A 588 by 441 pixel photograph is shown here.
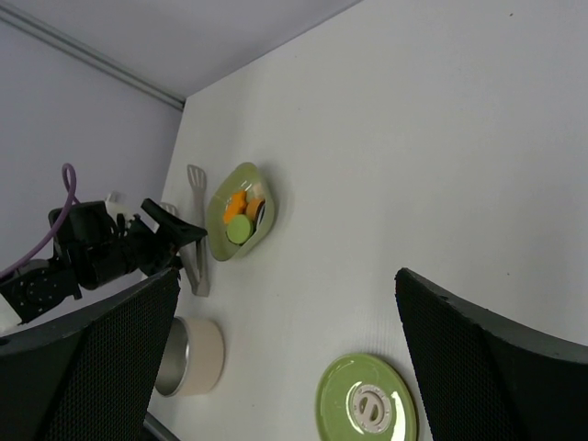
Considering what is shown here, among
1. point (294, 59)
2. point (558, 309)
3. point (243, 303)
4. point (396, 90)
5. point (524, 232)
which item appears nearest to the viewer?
point (558, 309)

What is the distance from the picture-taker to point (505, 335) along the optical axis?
0.077m

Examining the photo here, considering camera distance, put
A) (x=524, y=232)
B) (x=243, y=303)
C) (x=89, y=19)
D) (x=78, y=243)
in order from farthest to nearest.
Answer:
(x=89, y=19)
(x=243, y=303)
(x=78, y=243)
(x=524, y=232)

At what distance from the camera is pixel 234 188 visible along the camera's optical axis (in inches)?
24.28

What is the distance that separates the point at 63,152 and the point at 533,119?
2.856 ft

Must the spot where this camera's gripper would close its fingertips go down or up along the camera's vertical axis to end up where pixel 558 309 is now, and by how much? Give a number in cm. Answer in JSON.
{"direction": "down", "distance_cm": 4.6}

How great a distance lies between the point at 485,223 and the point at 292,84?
0.404m

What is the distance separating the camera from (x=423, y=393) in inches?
4.54

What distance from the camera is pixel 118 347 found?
0.101 metres

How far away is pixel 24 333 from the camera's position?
0.279 feet

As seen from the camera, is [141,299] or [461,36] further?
[461,36]

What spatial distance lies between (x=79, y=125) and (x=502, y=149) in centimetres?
85.2

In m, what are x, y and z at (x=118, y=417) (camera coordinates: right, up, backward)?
(-0.050, -0.055, -0.101)

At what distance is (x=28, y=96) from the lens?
0.752 m

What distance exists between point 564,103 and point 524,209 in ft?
0.321

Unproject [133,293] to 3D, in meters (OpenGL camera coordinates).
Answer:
(-0.050, -0.022, -0.113)

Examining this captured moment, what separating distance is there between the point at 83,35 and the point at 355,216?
73.8 centimetres

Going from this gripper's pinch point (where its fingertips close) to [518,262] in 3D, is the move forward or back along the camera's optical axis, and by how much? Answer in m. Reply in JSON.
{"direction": "forward", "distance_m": 0.153}

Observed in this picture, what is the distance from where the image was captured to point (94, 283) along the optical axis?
48.8 cm

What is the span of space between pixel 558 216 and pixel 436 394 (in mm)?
261

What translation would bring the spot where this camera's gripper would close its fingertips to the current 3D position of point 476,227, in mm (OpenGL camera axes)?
(174, 17, -185)

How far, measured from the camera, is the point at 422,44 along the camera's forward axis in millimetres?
434

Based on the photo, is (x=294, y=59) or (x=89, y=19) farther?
(x=89, y=19)

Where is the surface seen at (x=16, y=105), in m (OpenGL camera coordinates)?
(-0.576, 0.246, -0.738)

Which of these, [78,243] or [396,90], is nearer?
[396,90]

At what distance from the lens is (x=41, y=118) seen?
0.767m

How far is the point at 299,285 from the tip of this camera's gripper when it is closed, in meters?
0.333
